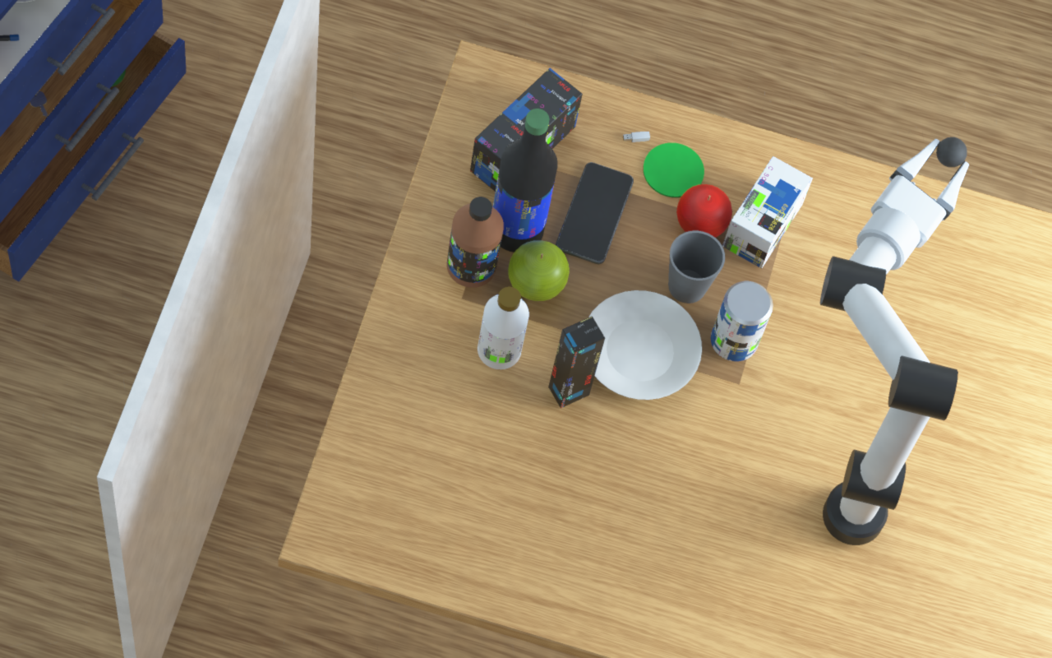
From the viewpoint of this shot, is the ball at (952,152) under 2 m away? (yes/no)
No.
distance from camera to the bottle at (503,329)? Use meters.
3.37
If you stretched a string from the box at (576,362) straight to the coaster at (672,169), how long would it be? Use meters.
0.43
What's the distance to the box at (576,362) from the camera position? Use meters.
3.34
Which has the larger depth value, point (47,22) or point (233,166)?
point (47,22)
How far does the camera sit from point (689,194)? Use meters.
3.55
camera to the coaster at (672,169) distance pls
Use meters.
3.63
